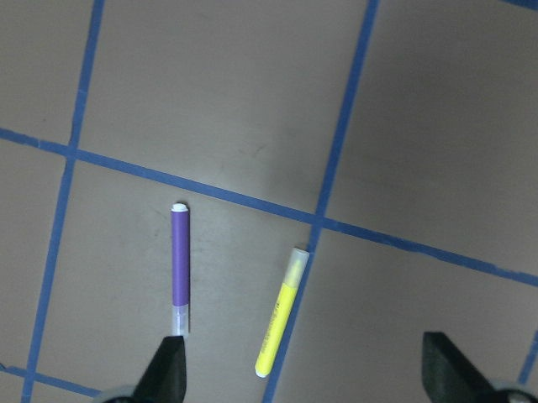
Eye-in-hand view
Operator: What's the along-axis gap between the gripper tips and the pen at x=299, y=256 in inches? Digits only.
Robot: 8.3
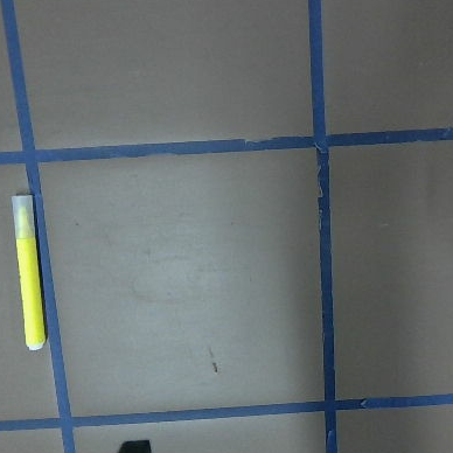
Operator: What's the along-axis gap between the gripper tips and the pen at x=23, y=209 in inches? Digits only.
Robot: 11.7
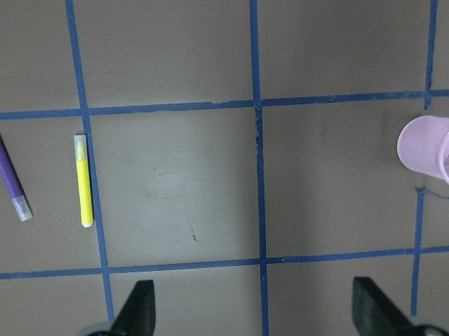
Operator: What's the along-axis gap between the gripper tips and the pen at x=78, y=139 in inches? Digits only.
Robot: 11.8
